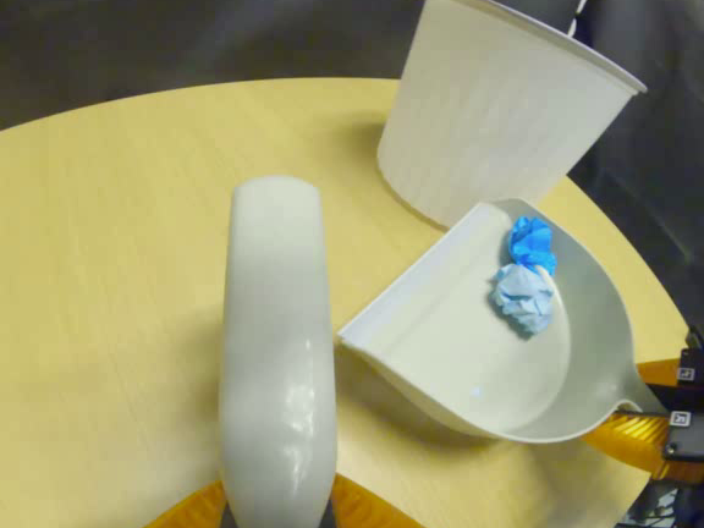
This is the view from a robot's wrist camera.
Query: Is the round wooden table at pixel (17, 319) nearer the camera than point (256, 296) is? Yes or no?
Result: No.
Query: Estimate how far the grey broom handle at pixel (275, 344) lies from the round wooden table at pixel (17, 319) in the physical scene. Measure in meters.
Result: Somewhere around 0.202 m.
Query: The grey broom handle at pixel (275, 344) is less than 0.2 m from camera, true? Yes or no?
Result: Yes.
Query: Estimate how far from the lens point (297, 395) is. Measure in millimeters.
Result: About 99 mm.
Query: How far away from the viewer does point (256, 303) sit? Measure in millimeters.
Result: The depth is 114 mm.
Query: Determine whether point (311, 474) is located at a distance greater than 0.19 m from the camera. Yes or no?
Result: No.
